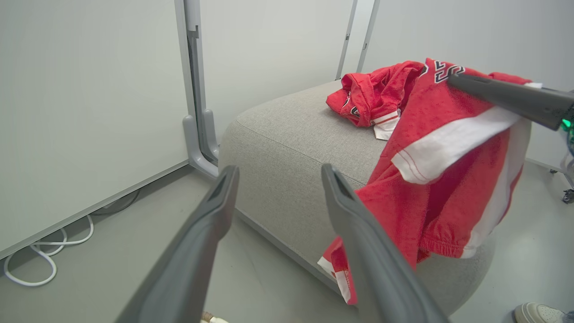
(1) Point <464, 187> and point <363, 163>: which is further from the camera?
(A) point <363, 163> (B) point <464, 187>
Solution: A
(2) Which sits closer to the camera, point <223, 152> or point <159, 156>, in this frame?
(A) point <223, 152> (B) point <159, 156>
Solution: A
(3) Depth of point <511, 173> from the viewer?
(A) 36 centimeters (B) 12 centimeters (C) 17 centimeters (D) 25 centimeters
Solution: C
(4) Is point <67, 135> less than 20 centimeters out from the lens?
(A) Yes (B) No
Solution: B
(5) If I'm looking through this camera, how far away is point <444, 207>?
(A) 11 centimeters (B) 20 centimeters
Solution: B
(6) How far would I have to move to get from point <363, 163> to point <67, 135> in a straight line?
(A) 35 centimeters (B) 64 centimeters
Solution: B
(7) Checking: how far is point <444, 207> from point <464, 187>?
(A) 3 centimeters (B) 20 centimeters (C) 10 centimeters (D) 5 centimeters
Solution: A
